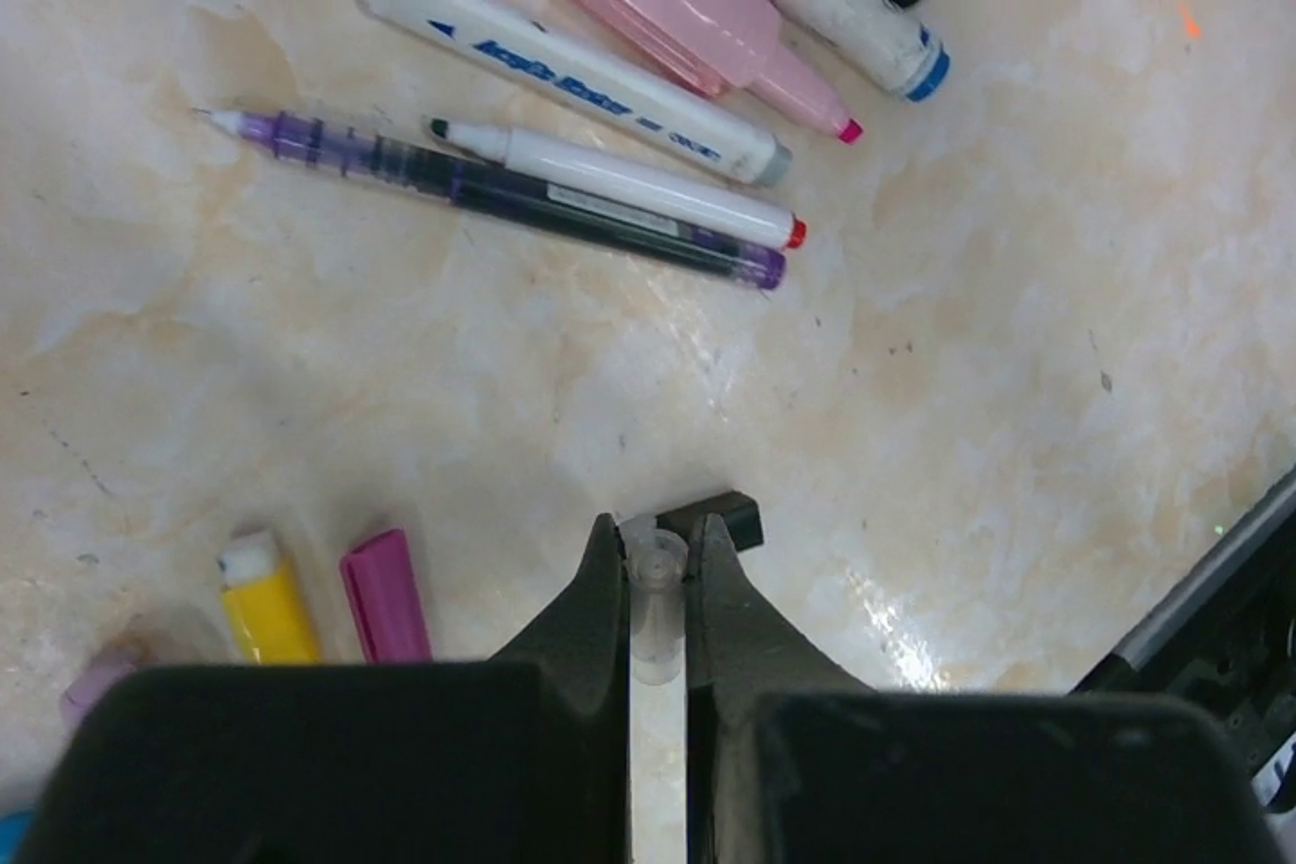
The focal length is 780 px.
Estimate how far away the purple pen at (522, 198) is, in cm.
15.8
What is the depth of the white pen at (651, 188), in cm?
17.3
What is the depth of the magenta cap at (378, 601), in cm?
16.3
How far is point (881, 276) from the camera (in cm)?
20.3
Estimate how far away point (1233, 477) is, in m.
0.269
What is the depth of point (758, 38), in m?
0.167
